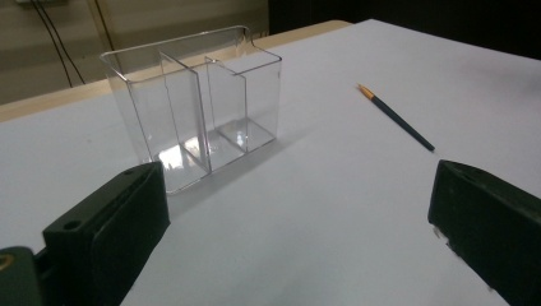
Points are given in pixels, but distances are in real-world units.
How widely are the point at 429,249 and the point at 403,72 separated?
324 mm

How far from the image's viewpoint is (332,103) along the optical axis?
0.346 metres

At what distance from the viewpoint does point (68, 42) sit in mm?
1154

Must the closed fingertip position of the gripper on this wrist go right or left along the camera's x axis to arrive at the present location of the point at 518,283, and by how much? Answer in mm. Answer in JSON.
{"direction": "right", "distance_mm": 47}

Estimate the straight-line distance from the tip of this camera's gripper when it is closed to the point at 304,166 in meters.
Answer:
0.145

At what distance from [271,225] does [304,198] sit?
0.038 m

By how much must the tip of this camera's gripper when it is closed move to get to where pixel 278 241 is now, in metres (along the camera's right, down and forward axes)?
(-0.004, 0.056, 0.083)

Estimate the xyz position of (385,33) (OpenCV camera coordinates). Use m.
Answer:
(0.245, -0.251, 0.580)

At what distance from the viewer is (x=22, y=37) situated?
104.4 cm

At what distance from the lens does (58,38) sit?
3.670 ft

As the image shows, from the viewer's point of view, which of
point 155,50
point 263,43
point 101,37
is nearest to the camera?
point 155,50

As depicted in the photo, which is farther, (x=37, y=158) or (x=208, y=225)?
(x=37, y=158)

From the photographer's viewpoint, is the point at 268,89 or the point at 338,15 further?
the point at 338,15

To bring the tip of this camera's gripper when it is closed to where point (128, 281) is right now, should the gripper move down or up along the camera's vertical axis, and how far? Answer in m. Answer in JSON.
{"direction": "down", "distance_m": 0.026}

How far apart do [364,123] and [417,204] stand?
4.71 inches

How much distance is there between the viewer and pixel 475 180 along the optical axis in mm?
74

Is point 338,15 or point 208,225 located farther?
point 338,15

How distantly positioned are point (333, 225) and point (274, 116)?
0.116 meters

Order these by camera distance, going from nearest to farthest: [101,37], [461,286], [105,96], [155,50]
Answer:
[461,286]
[155,50]
[105,96]
[101,37]

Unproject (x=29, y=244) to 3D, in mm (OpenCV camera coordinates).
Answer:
(-164, 63, 187)

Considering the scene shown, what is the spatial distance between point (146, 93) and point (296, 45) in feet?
1.306

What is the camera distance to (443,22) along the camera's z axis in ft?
3.770

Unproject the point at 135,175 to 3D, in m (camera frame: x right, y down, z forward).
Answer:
(-0.038, 0.006, 0.078)

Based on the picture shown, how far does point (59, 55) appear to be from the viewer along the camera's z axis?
3.764 feet

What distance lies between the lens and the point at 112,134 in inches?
11.20

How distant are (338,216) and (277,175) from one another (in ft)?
0.209

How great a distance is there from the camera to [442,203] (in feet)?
0.279
